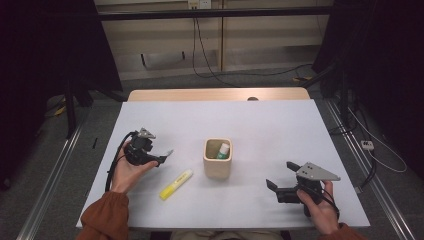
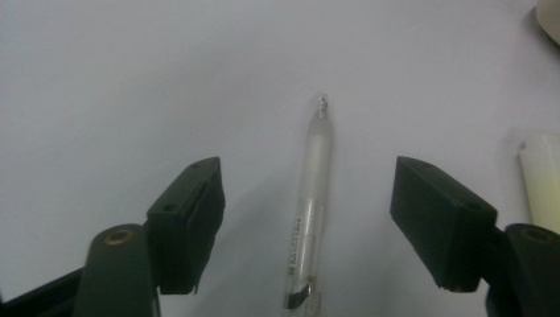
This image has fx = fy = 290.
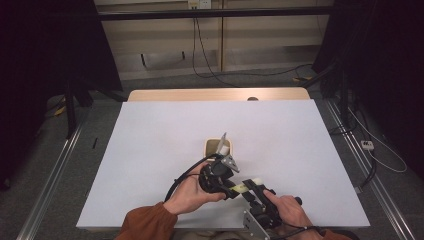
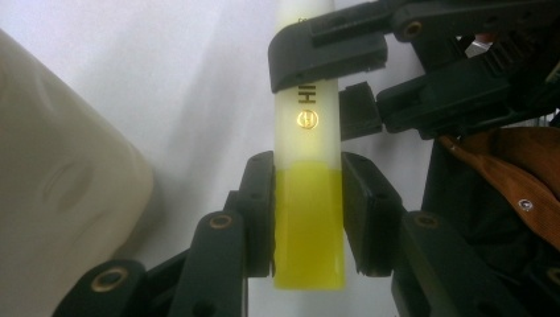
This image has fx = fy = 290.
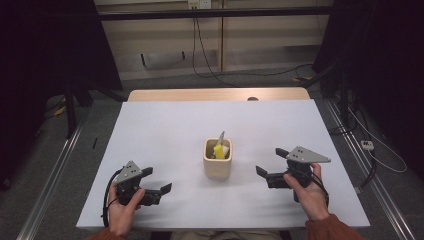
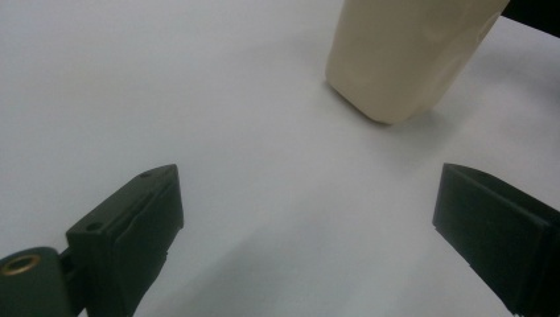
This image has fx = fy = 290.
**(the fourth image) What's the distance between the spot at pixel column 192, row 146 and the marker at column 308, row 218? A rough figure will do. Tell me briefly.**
They're about 10 cm apart.

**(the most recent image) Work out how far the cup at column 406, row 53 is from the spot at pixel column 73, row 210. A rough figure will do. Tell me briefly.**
It comes to 20 cm.

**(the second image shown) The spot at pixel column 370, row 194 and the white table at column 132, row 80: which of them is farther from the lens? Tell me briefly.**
That would be the white table at column 132, row 80.

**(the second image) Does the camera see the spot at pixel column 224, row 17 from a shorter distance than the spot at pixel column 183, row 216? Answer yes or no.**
no

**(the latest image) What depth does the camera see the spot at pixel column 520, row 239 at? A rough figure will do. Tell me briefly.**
The camera is 6 cm from the spot at pixel column 520, row 239.

